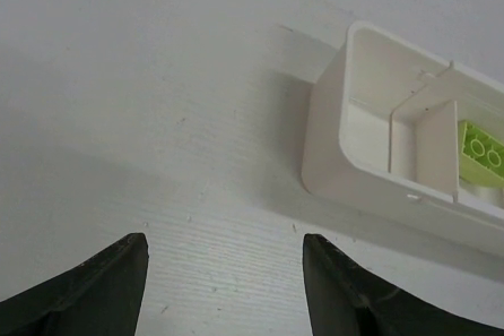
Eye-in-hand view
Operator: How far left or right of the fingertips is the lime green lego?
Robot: About 17.9 cm right.
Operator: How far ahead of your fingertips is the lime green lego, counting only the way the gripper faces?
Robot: That'd be 14.1 cm.
